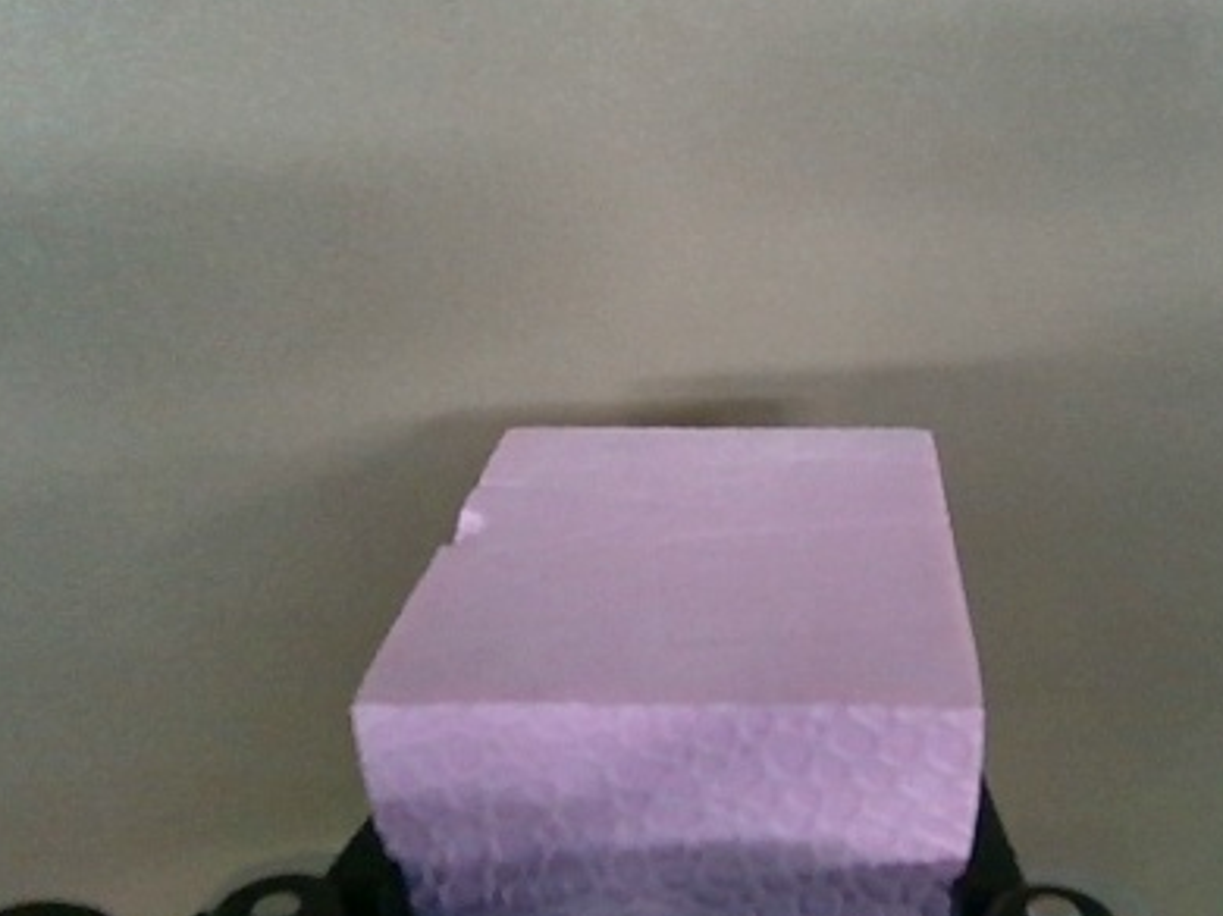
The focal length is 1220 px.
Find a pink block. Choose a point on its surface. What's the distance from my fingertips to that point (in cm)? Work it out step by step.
Where the fingertips would meet: at (698, 834), depth ≈ 16.4 cm
Pink block: at (672, 707), depth ≈ 11.4 cm
Ahead = object depth - fingertip depth = 11.4 - 16.4 = -5.0 cm
Right of the fingertips ≈ 0.1 cm
Down from the fingertips ≈ -3.1 cm
Total distance = √(ahead² + right² + down²) = √((-5.0)² + 0.1² + (-3.1)²) = 5.9 cm
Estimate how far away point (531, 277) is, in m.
0.196
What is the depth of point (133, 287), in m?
0.186
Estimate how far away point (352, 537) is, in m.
0.203
